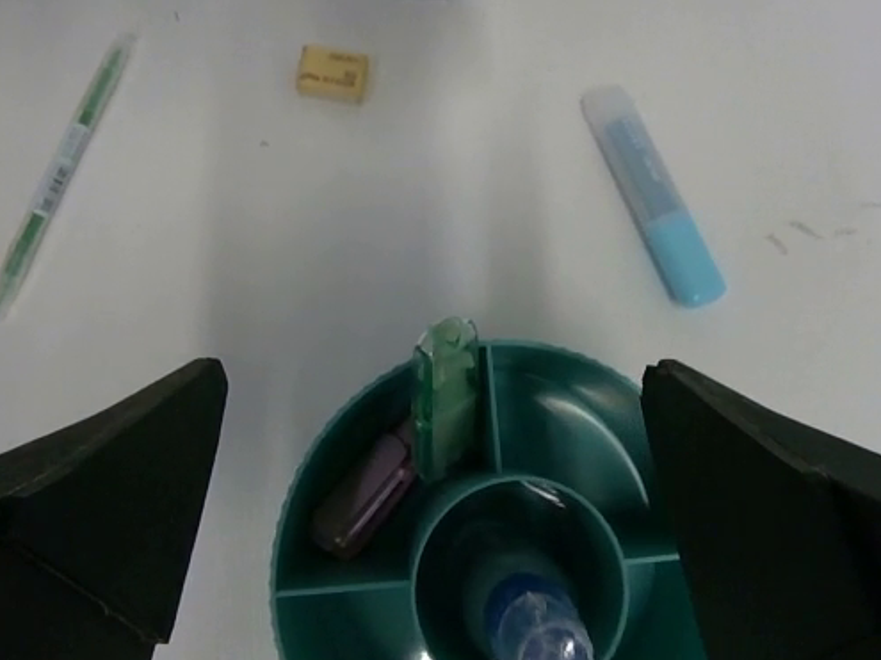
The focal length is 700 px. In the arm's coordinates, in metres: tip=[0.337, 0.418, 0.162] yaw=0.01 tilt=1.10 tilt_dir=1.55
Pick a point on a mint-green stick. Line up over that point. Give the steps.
Mint-green stick: at (24, 249)
Going straight down, the gripper lands at: (419, 401)
Error right in the picture ~ -0.182 m
Error up in the picture ~ 0.076 m
Picture right, in the arm's axes = (cos(yaw), sin(yaw)) = (cos(0.01), sin(0.01)) = (1.000, 0.010)
Picture up, in the arm's axes = (-sin(yaw), cos(yaw)) = (-0.010, 1.000)
Move = error right * picture right + error up * picture up = -0.182 * (1.000, 0.010) + 0.076 * (-0.010, 1.000) = (-0.183, 0.074) m
Goal = tip + move = (0.337, 0.418) + (-0.183, 0.074) = (0.154, 0.492) m
Distance to move = sqrt((-0.183)**2 + 0.074**2) = 0.197 m
Lined up before moving (within 0.02 m)? 0.197 >= 0.02, so no
